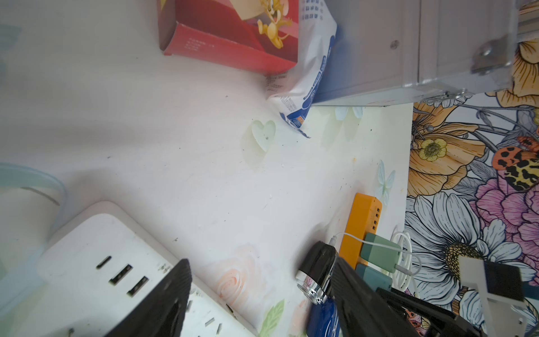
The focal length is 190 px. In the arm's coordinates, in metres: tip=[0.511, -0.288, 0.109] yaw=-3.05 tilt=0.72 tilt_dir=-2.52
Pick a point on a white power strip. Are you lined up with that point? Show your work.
White power strip: pixel (102, 262)
Where the gripper would land if it went straight down: (199, 211)
Error right in the picture ≈ -0.066 m
Error up in the picture ≈ -0.006 m
Picture right, in the arm's axes = (cos(yaw), sin(yaw)) = (cos(-3.05), sin(-3.05)) = (-0.996, -0.091)
Picture up, in the arm's axes = (-sin(yaw), cos(yaw)) = (0.091, -0.996)
Move = error right · picture right + error up · picture up = -0.066 · (-0.996, -0.091) + (-0.006) · (0.091, -0.996) = (0.065, 0.012) m
New position = tip + move = (0.511, -0.288) + (0.065, 0.012) = (0.576, -0.276) m
Length of the move = √(0.065² + 0.012²) = 0.066 m
Lined up (within 0.02 m)? 0.066 ≥ 0.02, so no
